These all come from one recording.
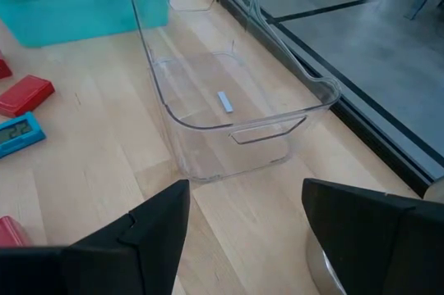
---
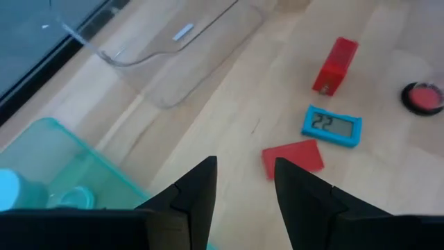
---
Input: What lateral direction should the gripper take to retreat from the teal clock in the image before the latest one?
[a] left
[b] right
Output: [b] right
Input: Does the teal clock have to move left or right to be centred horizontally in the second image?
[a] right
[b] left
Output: [b] left
